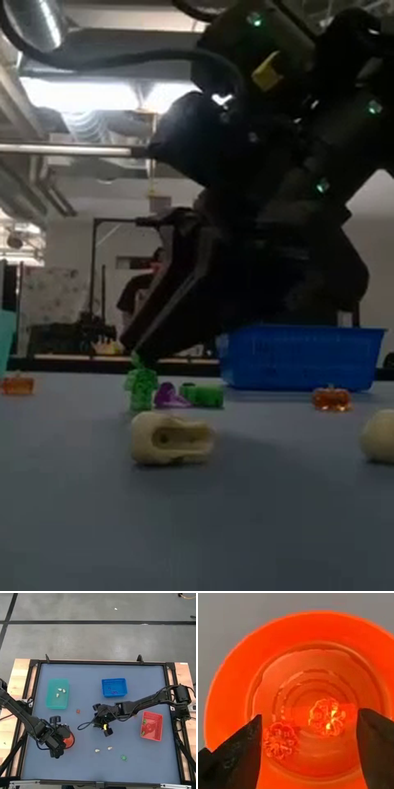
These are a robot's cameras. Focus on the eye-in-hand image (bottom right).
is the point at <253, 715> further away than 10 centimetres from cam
yes

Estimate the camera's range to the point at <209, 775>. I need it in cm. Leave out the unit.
6.1

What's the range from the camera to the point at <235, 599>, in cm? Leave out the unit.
19.7

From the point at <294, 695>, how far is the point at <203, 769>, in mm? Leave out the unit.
137

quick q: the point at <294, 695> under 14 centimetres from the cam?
no

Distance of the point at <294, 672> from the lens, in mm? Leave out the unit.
196

